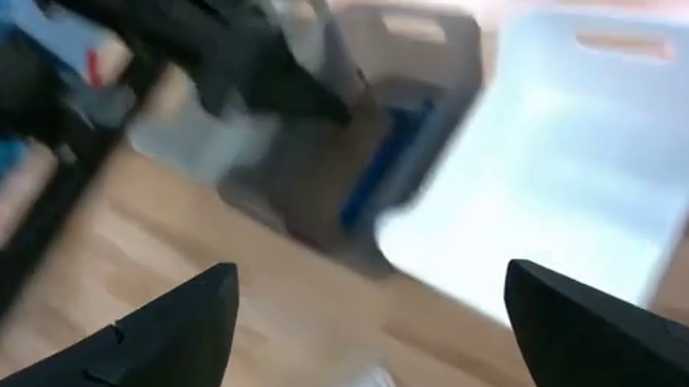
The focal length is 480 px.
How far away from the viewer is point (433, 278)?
267 mm

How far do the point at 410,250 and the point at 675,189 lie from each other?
0.167m

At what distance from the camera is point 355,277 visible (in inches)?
14.80

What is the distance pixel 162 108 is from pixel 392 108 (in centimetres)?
31.0

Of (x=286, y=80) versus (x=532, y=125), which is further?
(x=532, y=125)

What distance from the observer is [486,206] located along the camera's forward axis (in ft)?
1.156

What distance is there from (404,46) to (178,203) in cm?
27.7

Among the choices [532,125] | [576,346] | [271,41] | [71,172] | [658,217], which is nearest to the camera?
[576,346]

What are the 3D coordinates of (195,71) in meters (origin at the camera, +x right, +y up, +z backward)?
(-0.095, 0.077, -0.305)

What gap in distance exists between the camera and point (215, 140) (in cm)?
51.2

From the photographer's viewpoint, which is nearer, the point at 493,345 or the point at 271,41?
the point at 271,41

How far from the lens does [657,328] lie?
0.236ft

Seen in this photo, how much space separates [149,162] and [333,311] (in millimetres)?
311

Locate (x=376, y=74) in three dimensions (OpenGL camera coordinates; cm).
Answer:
(2.9, 11.1, -45.1)

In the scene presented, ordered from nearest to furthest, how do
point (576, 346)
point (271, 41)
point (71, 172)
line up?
point (576, 346), point (271, 41), point (71, 172)

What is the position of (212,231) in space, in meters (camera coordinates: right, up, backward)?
(-0.128, -0.037, -0.461)

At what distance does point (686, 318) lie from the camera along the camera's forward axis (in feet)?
0.900

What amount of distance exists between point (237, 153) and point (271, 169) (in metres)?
0.038

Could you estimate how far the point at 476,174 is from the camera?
35.6 cm

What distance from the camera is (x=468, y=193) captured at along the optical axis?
1.177 feet

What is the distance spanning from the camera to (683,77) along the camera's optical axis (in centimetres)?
28.2

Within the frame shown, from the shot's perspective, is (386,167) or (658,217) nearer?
(658,217)

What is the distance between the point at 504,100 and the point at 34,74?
0.456m
